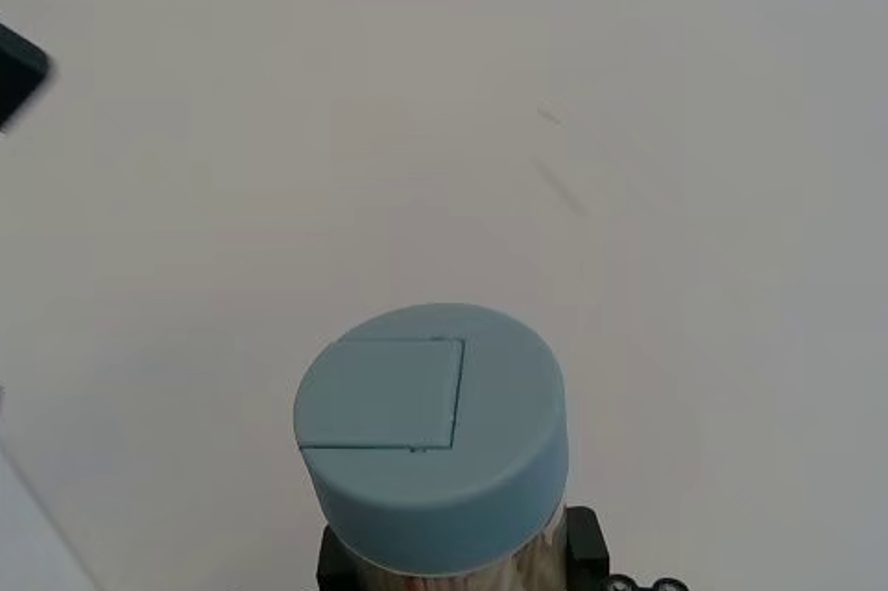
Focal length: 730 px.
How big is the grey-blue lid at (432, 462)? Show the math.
True size ≈ 4.9 cm
Edge pixels: (422, 305), (440, 572)
Size in pixels = √((440 - 422)² + (572 - 305)²) = 268 px
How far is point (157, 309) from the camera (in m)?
0.43
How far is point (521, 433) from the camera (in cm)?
11.4
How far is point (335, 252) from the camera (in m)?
0.39
